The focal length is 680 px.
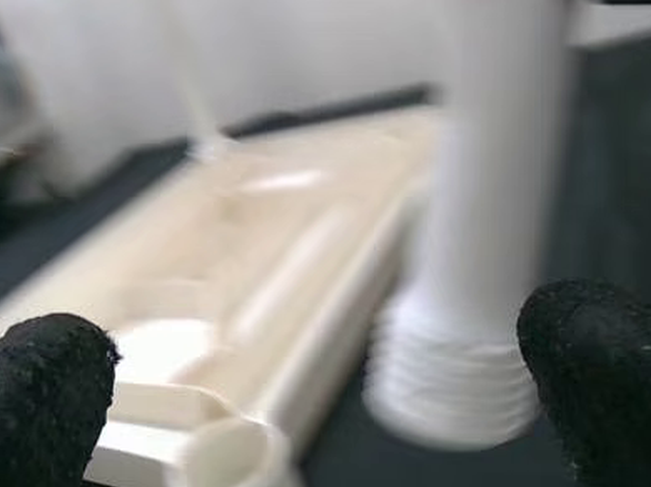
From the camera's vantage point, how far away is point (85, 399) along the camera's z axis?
0.087m

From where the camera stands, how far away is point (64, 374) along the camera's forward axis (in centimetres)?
8.1

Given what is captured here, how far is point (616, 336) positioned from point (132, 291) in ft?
1.535

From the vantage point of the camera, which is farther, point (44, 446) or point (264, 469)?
point (264, 469)

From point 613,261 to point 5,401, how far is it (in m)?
0.377

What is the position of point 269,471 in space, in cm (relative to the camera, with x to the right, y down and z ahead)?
(-2.5, 9.9, 29.1)

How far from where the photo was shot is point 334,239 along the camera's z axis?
19.33 inches

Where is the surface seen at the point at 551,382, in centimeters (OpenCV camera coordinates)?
(3.0, 1.9, 9.4)

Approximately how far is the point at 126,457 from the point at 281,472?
9.7 centimetres

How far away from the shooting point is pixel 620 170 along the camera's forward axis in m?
0.479

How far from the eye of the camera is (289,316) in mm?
411

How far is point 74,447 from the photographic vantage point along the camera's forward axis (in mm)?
82

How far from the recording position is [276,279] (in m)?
0.478

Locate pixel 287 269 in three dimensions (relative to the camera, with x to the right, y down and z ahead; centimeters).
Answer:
(-2.8, 1.8, 48.5)

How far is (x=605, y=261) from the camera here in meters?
0.395

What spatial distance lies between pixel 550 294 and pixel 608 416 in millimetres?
22

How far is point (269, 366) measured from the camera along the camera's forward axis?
0.365 meters

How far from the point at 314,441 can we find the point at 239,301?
146 millimetres

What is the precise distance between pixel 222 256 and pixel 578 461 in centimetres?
46.0
